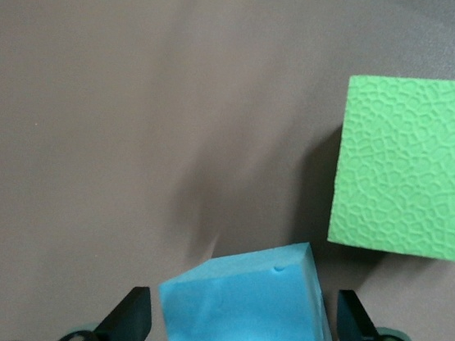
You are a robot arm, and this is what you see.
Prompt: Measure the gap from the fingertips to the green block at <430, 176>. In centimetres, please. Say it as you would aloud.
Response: eleven centimetres

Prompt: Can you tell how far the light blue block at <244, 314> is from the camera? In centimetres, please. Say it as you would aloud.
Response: twelve centimetres

